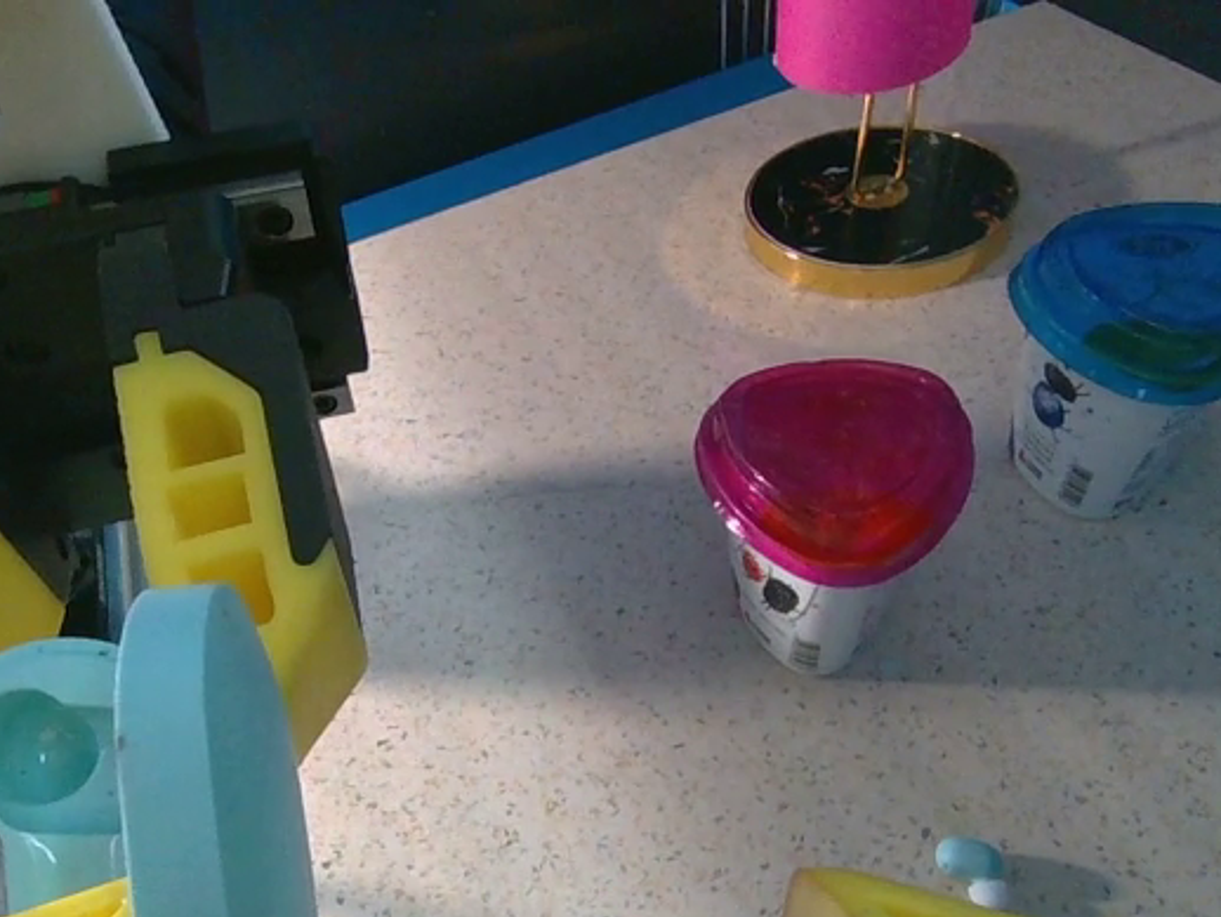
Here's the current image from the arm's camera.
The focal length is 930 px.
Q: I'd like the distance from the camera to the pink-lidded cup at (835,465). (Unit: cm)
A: Roughly 32.4 centimetres.
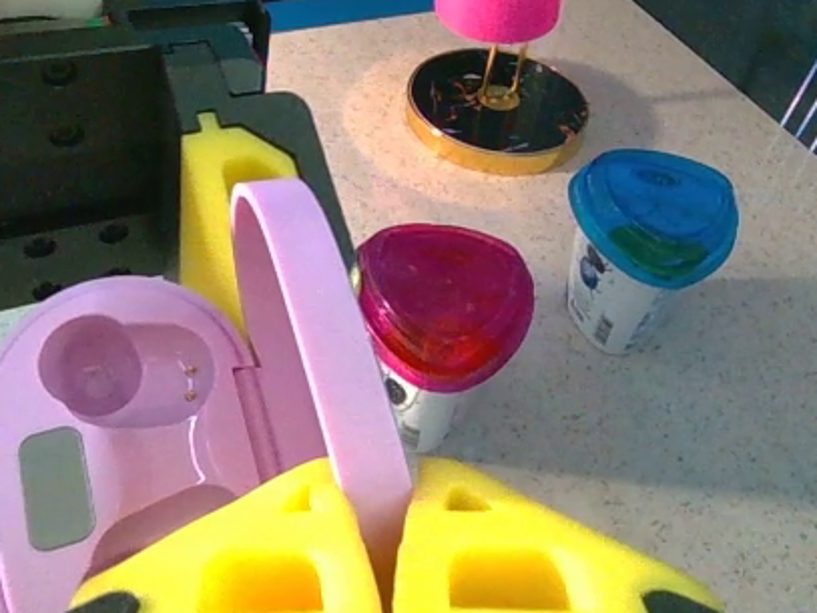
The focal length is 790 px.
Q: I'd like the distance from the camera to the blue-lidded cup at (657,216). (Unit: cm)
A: Roughly 44.9 centimetres.
